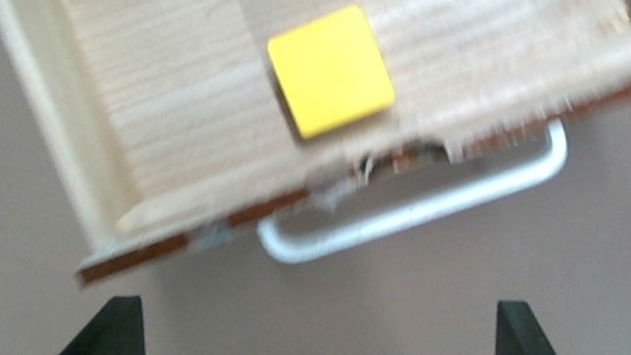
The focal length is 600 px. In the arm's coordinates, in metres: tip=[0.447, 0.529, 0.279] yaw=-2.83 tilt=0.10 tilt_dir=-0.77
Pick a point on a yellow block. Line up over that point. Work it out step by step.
Yellow block: at (335, 82)
Going straight down, the gripper lands at: (365, 169)
Gap right in the image ≈ -0.008 m
Gap up in the image ≈ 0.063 m
Image right, in the arm's axes = (cos(yaw), sin(yaw)) = (cos(-2.83), sin(-2.83)) = (-0.952, -0.307)
Image up, in the arm's axes = (-sin(yaw), cos(yaw)) = (0.307, -0.952)
Move = gap right · image right + gap up · image up = -0.008 · (-0.952, -0.307) + 0.063 · (0.307, -0.952) = (0.027, -0.058) m
Goal = tip + move = (0.447, 0.529) + (0.027, -0.058) = (0.474, 0.471) m
Length of the move = √(0.027² + (-0.058)²) = 0.064 m
Lined up already (within 0.02 m)? 0.064 ≥ 0.02, so no
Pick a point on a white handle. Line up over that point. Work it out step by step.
White handle: at (287, 248)
Going straight down, the gripper lands at: (365, 169)
Gap right in the image ≈ -0.036 m
Gap up in the image ≈ -0.022 m
Image right, in the arm's axes = (cos(yaw), sin(yaw)) = (cos(-2.83), sin(-2.83)) = (-0.952, -0.307)
Image up, in the arm's axes = (-sin(yaw), cos(yaw)) = (0.307, -0.952)
Move = gap right · image right + gap up · image up = -0.036 · (-0.952, -0.307) + (-0.022) · (0.307, -0.952) = (0.028, 0.032) m
Goal = tip + move = (0.447, 0.529) + (0.028, 0.032) = (0.475, 0.561) m
Length of the move = √(0.028² + 0.032²) = 0.043 m
Lined up already (within 0.02 m)? 0.043 ≥ 0.02, so no
